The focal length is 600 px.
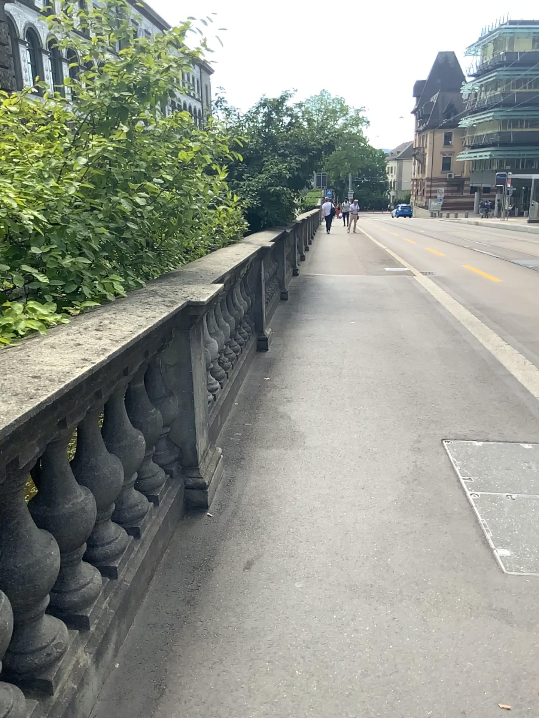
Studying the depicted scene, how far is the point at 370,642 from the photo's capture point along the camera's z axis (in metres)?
2.04

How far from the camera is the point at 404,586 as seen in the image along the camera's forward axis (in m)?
2.34

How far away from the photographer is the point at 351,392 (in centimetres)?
459

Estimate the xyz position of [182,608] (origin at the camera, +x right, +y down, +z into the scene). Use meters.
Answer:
(-0.32, 0.95, 2.20)

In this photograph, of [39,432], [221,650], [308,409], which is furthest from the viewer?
[308,409]

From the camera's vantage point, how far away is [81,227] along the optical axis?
2.62 m

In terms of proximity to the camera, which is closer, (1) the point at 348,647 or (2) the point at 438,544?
(1) the point at 348,647

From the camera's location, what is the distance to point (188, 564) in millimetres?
2480

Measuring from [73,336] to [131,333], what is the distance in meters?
0.18

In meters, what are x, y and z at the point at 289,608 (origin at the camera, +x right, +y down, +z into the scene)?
(0.08, 0.95, 2.20)

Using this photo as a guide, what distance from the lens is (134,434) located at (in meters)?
2.32

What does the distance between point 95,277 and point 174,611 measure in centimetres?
135

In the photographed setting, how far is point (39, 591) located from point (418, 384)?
3.67 m

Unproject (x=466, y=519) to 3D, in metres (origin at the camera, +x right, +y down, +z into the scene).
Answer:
(0.94, 0.80, 2.84)

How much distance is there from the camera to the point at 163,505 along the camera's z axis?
2477 mm

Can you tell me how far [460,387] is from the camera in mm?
4625

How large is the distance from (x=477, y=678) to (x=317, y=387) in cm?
295

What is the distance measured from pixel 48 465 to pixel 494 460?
2.64 meters

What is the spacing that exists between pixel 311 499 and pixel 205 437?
641 millimetres

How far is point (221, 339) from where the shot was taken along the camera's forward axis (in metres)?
4.11

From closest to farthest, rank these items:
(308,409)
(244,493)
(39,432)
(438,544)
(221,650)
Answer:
(39,432) → (221,650) → (438,544) → (244,493) → (308,409)

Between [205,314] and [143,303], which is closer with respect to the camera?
[143,303]
